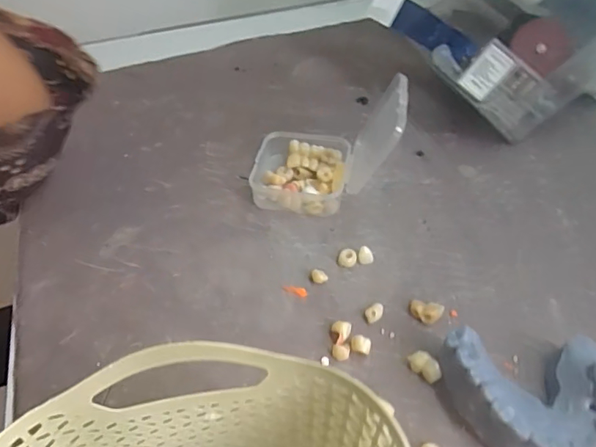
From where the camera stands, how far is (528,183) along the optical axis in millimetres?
308

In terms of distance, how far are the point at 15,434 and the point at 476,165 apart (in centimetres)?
28.3

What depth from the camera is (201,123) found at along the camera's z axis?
1.189 feet

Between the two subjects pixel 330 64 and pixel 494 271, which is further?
pixel 330 64

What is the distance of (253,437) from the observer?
174 millimetres

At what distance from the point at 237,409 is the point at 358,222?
0.16 meters

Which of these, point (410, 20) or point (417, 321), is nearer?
point (417, 321)

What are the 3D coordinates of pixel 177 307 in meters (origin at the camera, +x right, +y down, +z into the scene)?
(-0.061, 0.043, 0.252)

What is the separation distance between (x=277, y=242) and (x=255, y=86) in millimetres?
164

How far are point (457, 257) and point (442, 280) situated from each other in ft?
0.06

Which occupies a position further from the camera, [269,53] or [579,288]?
[269,53]

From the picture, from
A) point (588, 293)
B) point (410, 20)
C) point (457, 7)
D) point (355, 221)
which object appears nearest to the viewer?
point (588, 293)

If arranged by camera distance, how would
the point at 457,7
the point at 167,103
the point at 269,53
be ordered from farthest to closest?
1. the point at 457,7
2. the point at 269,53
3. the point at 167,103

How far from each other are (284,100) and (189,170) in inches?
3.88

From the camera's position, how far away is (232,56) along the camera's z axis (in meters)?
0.43

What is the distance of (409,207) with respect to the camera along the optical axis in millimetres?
299

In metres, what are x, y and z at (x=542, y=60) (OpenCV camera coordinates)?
(0.149, -0.099, 0.315)

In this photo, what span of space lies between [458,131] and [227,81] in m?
0.18

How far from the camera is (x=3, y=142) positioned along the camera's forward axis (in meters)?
0.22

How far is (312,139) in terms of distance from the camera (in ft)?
1.06

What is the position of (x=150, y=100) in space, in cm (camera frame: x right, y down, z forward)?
(-11.3, -9.4, 38.4)

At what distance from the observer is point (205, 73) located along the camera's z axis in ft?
1.33

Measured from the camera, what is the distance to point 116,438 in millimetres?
157
